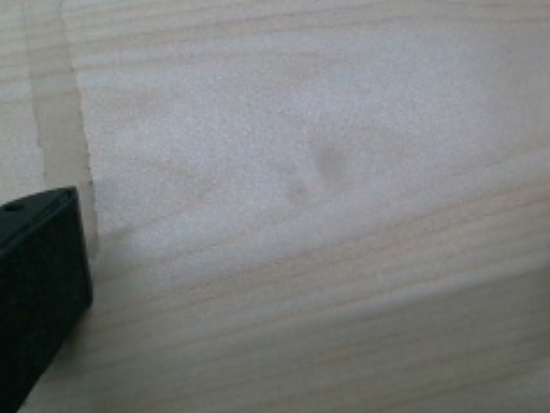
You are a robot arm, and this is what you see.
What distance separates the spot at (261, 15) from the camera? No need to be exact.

112 millimeters

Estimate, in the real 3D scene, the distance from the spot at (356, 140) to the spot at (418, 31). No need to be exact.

30 millimeters

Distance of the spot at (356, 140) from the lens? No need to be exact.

105 millimeters

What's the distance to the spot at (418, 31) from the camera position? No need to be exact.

110 millimeters

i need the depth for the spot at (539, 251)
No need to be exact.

98 millimeters

